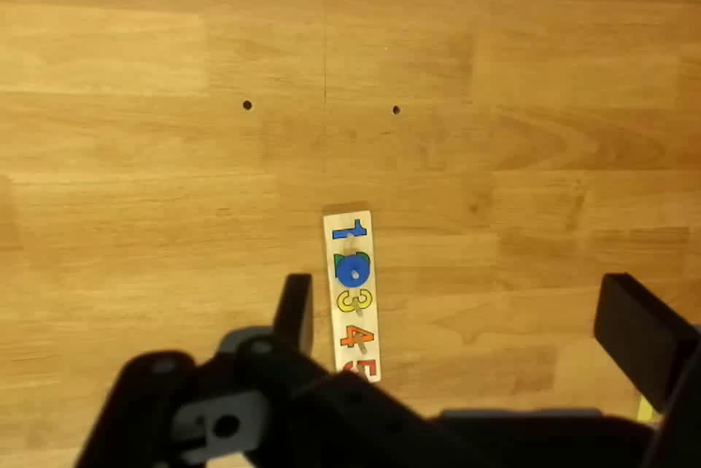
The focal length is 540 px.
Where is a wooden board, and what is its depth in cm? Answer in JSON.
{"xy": [347, 226], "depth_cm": 60.3}
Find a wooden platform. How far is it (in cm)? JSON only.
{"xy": [114, 201], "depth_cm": 54.7}
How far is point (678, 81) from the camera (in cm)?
65.5
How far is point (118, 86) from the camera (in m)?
0.52
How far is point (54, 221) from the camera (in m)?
0.54
